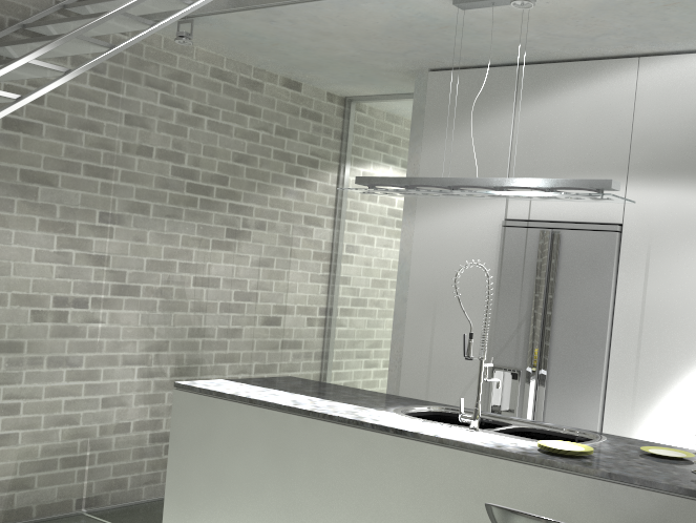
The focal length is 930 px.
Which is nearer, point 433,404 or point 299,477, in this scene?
point 299,477

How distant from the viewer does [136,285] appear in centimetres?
590

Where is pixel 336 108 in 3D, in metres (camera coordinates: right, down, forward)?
(-0.09, -1.19, 7.36)

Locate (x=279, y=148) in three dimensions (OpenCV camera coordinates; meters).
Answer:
(-0.50, -0.82, 6.87)

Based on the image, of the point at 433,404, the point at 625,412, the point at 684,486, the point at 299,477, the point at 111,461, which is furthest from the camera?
the point at 111,461

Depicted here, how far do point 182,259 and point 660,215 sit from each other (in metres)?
3.02

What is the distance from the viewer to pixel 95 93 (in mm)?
5579

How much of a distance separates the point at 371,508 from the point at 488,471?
608mm

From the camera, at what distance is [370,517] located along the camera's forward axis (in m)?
3.93

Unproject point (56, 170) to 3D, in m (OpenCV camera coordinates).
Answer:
(-1.67, -0.52, 5.40)

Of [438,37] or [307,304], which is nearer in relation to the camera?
[438,37]

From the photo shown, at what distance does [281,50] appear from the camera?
20.0 feet

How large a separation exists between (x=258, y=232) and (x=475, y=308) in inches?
69.8

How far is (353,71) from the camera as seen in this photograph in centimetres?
651

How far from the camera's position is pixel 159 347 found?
6.07 metres

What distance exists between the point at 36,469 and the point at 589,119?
12.5 ft

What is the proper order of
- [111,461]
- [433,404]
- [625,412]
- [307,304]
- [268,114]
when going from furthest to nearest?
[307,304] > [268,114] > [111,461] > [625,412] > [433,404]

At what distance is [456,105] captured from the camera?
19.8 feet

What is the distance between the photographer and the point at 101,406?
5734 millimetres

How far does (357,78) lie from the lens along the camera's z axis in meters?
6.71

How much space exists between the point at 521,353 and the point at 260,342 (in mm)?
2098

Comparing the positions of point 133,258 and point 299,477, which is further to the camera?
point 133,258

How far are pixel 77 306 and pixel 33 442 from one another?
831 mm
